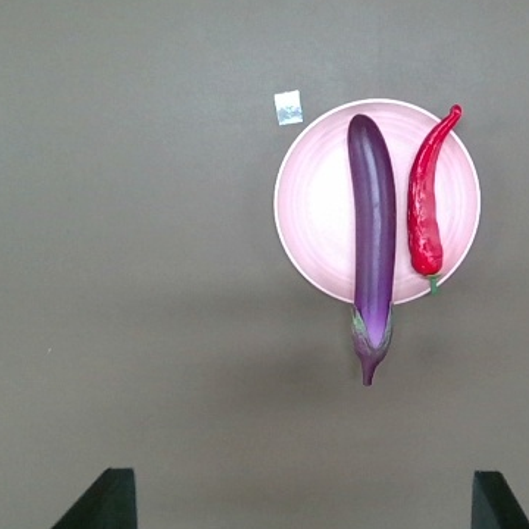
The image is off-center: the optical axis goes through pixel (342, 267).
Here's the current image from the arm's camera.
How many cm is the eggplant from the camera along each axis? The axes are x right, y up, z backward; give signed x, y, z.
(2.5, 10.0, -51.8)
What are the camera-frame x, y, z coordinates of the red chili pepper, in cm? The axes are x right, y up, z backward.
(7.7, 2.6, -54.2)
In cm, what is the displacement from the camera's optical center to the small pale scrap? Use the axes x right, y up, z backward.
(-5.4, 16.2, -55.2)
